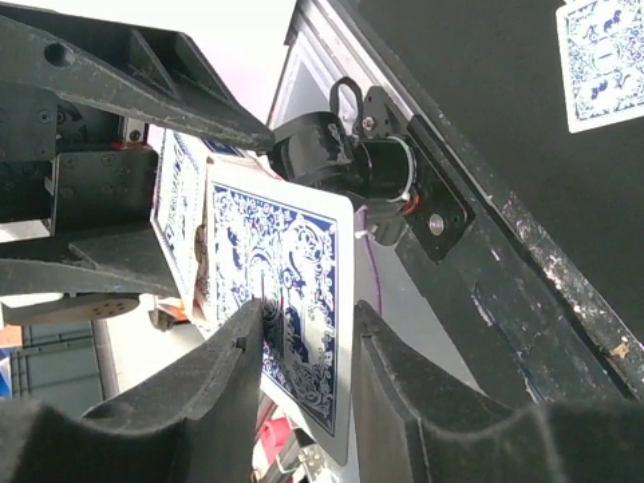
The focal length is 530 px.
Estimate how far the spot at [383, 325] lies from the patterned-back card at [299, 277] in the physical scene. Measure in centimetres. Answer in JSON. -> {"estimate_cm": 2.4}
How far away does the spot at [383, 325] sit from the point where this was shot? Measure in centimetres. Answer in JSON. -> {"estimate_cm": 12.1}
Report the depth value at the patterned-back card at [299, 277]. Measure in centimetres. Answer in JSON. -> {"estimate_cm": 12.9}
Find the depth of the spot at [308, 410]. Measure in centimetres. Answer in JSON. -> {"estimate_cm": 13.0}
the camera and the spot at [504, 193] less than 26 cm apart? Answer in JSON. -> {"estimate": false}
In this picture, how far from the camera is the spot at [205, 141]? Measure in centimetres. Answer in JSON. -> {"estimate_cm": 18.9}
